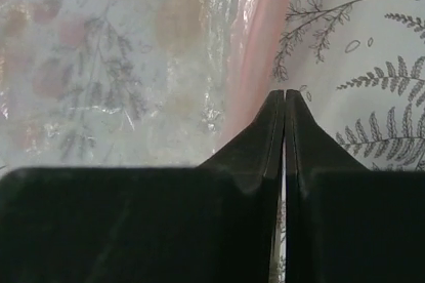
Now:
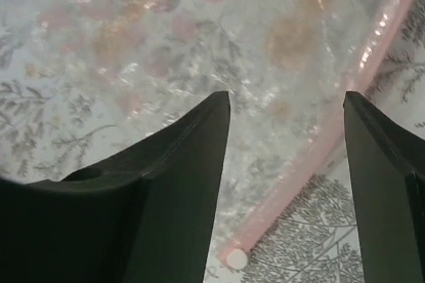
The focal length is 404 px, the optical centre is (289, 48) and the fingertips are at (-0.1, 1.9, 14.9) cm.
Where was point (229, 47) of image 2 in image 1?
[119, 43]
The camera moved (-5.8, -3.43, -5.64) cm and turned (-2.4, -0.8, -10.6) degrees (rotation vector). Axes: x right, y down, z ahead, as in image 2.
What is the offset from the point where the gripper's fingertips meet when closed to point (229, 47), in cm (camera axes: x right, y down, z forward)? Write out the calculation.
Match in image 1: (119, 43)
Lens distortion: small
Without the rotation = (119, 43) rotated by (2.4, 0.8, 10.6) degrees = (130, -4)
Parallax in x = 130 − 229 = -99 px
Pixels from centre = 130 − 289 = -159 px
Depth = (focal length × move right − pixels from centre × move ahead) / parallax = (404 × (-5.8) − (-159) × (-5.64)) / (-99) = (-2343.2 − 896.76) / (-99) = -3239.96 / (-99) = 32.7 cm
Right of the camera = (x − centre x) × depth / focal length = (229 − 289) × 32.7 / 404 = -4.9 cm
Down from the camera = (y − centre y) × depth / focal length = (47 − 48) × 32.7 / 404 = -0.1 cm
From the fingertips = (right, down, depth) − fingertips = (-4.9, -0.1, 32.7) − (-0.1, 1.9, 14.9) = (-4.8, -2.0, 17.8) cm
Is that point where the fingertips would close? no
